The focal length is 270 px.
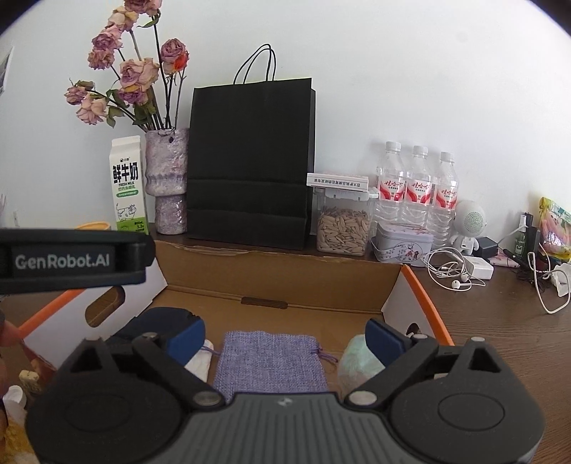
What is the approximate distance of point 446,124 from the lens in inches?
18.02

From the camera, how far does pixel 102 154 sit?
64.3 centimetres

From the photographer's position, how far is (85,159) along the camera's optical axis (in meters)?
0.663

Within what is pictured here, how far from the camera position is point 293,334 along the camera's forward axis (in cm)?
27.9

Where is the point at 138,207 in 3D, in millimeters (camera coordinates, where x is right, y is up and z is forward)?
(-328, 110, 515)

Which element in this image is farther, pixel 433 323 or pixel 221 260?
pixel 221 260

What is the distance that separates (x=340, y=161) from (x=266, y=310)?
38.4 centimetres

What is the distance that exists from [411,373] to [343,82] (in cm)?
58.8

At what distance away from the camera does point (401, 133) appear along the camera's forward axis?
492 millimetres

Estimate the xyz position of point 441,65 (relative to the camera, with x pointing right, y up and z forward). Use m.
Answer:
(0.352, 0.434, 0.403)

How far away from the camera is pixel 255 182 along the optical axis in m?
0.487

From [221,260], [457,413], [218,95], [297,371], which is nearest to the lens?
[457,413]

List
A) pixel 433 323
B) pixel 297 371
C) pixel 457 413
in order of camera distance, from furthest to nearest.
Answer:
pixel 297 371
pixel 433 323
pixel 457 413

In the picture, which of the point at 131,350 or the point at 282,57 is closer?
the point at 131,350

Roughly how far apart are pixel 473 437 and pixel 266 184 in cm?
48.6

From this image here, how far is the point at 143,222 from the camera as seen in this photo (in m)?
0.531

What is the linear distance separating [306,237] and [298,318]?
0.240 meters

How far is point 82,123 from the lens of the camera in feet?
2.018

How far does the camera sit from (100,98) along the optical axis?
1.261ft

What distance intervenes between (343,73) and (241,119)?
249 millimetres

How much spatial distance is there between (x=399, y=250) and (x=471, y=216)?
0.208 metres

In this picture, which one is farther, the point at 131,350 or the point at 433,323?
the point at 433,323

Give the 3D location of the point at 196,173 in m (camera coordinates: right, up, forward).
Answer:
(-0.185, 0.174, 0.507)
